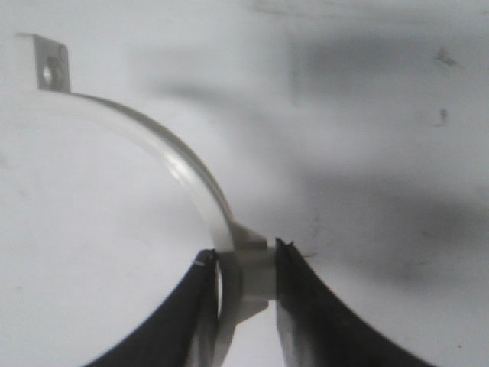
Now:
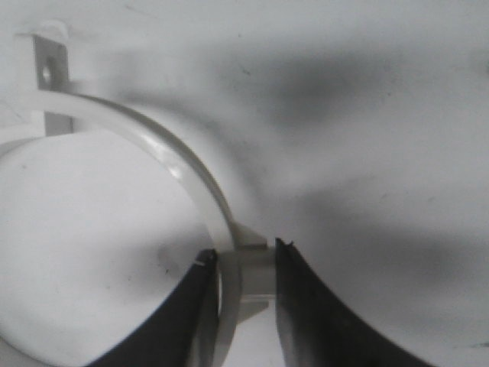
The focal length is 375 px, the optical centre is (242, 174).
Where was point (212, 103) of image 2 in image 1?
[22, 19]
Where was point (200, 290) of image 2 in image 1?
on the gripper
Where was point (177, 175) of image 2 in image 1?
moved
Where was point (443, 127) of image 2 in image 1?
[220, 59]
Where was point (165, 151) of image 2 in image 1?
moved
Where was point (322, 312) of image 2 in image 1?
on the gripper
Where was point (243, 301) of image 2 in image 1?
moved
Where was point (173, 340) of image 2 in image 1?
on the gripper
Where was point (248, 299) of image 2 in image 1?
moved
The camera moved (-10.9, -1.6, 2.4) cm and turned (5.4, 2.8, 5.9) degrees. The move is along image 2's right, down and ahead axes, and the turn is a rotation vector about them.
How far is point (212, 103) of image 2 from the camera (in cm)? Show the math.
In image 1: (22, 19)
Lens distortion: small
Corrected for the turn = (22, 19) rotated by (-5.4, -2.8, -5.9) degrees = (-9, 79)
Shift in x = -9 - 212 = -221 px
Pixels from centre = -9 - 242 = -251 px
Depth = (focal length * move right - pixels from centre * move ahead) / shift = (375 * (-10.9) - (-251) * 2.4) / (-221) = (-4087.5 - (-602.4)) / (-221) = -3485.1 / (-221) = 15.8 cm
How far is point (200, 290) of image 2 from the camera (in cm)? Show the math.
In image 1: it moves with the camera, so can't triangulate
Depth by eye: about 8.8 cm
